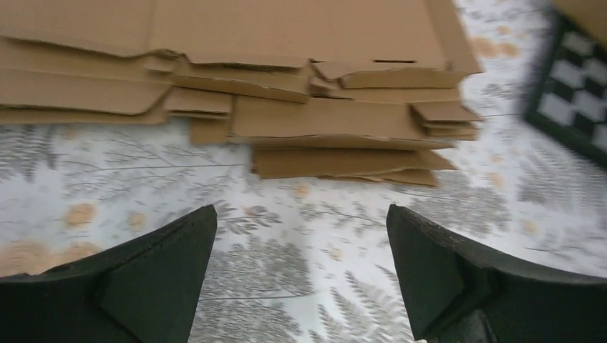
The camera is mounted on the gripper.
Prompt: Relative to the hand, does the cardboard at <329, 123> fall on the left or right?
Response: right

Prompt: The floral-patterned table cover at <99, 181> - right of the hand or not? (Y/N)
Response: N

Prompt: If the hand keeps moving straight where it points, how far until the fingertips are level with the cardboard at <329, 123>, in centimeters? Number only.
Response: 14.8

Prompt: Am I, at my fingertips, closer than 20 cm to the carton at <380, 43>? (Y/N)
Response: N

